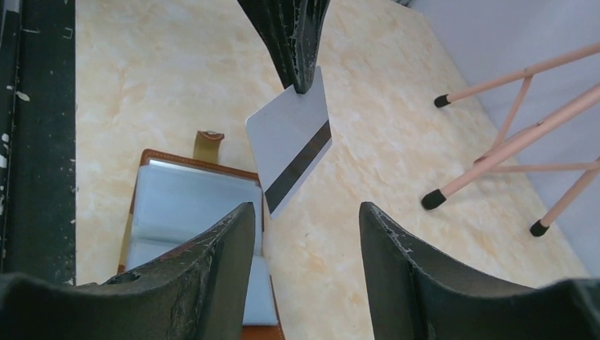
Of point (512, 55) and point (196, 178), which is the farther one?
point (512, 55)

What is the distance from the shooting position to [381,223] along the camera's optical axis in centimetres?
11.5

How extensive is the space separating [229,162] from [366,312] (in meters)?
0.182

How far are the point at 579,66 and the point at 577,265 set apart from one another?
339 millimetres

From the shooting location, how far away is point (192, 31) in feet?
1.299

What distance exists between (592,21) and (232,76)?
0.610m

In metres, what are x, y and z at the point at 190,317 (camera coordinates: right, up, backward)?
(-0.022, -0.029, -0.072)

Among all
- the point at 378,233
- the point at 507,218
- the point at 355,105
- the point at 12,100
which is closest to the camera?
the point at 378,233

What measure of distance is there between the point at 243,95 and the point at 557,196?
1.922 feet

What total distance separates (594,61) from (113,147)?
2.358 ft

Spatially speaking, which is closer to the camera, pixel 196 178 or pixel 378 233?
pixel 378 233

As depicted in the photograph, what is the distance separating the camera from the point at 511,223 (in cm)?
52.3

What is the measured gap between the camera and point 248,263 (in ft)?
0.434

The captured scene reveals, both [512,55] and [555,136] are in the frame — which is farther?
[512,55]

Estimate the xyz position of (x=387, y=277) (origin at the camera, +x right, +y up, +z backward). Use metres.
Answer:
(0.024, -0.029, -0.096)

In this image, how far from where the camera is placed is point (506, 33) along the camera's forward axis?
2.219ft

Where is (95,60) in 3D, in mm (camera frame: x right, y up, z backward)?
(-179, 96, -314)

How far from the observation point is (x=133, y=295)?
0.053m

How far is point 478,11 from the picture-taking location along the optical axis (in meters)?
0.720

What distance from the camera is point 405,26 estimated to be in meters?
0.735

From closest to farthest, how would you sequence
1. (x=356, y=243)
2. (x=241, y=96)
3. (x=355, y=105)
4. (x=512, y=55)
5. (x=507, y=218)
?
1. (x=356, y=243)
2. (x=241, y=96)
3. (x=355, y=105)
4. (x=507, y=218)
5. (x=512, y=55)

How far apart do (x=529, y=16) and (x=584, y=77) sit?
157mm

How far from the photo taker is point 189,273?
0.258 feet
